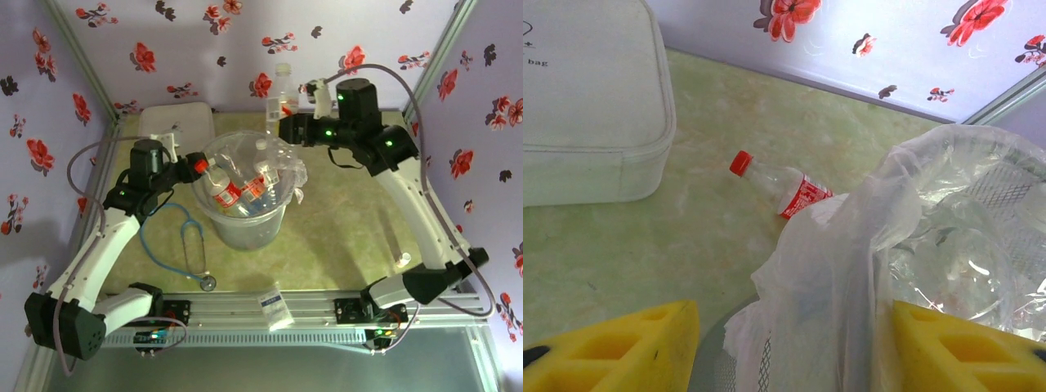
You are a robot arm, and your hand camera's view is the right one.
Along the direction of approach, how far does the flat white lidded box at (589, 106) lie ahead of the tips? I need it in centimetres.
20.6 cm.
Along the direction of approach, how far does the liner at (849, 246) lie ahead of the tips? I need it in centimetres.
0.7 cm.
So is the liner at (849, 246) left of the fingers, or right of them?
Right.
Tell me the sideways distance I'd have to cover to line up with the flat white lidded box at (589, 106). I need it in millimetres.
Left by 174 mm.
